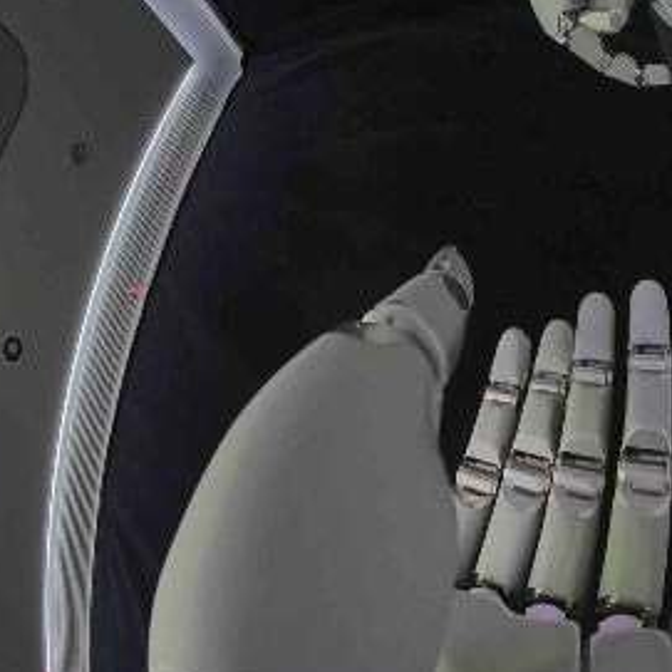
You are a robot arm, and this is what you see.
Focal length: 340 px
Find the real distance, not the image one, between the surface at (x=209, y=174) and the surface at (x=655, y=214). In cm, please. 142.7 cm
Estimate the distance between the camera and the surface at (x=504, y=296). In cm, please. 54.8 cm
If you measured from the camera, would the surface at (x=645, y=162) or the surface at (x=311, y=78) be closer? the surface at (x=645, y=162)
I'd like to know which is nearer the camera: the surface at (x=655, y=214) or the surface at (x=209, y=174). the surface at (x=655, y=214)
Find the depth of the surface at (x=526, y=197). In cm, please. 58.0 cm
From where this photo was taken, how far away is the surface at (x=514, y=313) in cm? 53.0 cm
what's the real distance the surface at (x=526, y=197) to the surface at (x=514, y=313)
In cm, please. 21.0 cm
